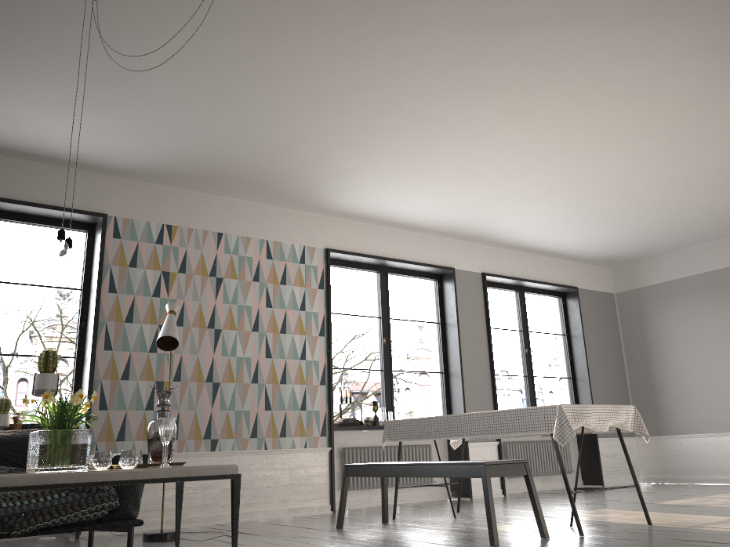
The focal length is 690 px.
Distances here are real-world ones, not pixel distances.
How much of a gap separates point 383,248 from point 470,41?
3.79 m

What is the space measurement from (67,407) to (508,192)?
4.94 m

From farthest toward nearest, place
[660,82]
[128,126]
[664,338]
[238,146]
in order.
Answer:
1. [664,338]
2. [238,146]
3. [128,126]
4. [660,82]

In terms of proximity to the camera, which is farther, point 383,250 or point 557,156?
point 383,250

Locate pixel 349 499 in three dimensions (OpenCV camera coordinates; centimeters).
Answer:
(-16, 230, 725)

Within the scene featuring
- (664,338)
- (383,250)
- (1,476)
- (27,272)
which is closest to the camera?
(1,476)

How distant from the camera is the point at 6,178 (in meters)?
5.73

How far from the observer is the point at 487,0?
3.91 metres

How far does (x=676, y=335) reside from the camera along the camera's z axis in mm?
9370

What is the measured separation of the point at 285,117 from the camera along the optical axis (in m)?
5.24

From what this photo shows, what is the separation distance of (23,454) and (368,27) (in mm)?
3357

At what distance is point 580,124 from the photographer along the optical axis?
18.1 feet

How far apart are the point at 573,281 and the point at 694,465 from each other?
2.77 meters

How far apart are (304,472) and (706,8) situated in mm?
5092

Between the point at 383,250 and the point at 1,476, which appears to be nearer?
the point at 1,476

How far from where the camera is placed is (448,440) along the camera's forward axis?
8142mm

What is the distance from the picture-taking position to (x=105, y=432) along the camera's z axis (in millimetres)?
5761

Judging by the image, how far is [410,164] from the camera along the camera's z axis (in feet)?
20.4

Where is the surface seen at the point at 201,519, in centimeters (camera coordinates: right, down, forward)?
(-138, 208, 604)

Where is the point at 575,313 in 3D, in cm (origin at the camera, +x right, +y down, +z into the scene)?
(292, 56, 965)

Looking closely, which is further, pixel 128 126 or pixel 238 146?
pixel 238 146

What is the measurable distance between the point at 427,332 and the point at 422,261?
135ft

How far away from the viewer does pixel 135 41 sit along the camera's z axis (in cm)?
420
